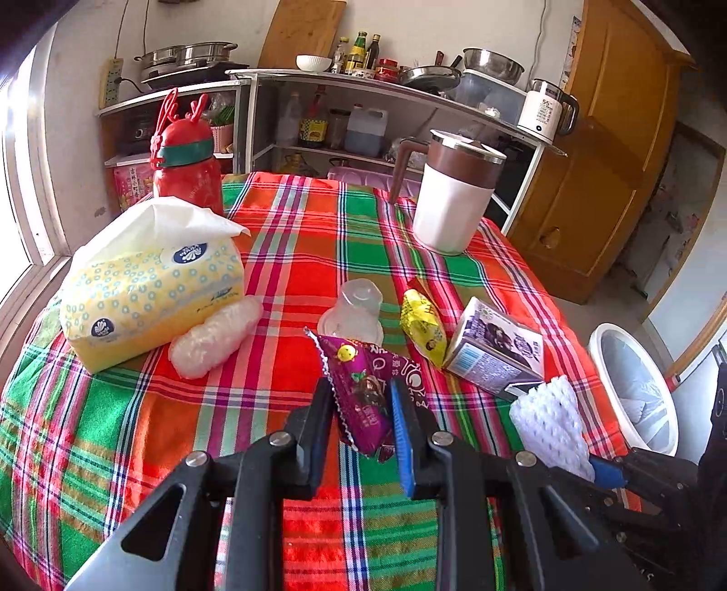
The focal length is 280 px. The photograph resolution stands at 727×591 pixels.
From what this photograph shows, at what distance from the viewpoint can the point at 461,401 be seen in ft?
0.59

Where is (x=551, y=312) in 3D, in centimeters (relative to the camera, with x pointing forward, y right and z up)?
(28.1, 23.3, 0.0)

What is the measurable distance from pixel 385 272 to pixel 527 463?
0.22 m

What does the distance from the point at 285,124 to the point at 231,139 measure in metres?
0.30

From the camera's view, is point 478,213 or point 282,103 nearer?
point 478,213

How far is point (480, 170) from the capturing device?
0.24m

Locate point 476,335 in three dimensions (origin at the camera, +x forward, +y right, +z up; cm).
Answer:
(17.3, 7.7, -1.5)

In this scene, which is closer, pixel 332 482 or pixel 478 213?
pixel 332 482

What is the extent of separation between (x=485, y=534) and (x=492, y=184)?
30.8 cm

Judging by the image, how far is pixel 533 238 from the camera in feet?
3.62

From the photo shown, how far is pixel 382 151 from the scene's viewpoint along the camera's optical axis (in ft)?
3.49

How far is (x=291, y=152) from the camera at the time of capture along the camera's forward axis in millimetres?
1059

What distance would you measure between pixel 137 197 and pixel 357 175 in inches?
38.76

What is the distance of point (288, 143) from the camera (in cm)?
99.5

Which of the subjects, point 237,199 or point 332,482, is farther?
point 237,199

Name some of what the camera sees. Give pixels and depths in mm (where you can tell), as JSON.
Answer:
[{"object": "white trash bin", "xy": [636, 387]}, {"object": "purple milk carton", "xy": [497, 350], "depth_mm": 169}, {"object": "purple snack wrapper", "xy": [368, 387], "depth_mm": 108}, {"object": "plaid tablecloth", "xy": [291, 237], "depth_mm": 277}, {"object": "clear plastic cup", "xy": [357, 309]}, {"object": "yellow tissue pack", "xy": [150, 282], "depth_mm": 131}]

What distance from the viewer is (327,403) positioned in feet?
0.32

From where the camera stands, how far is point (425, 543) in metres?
0.11
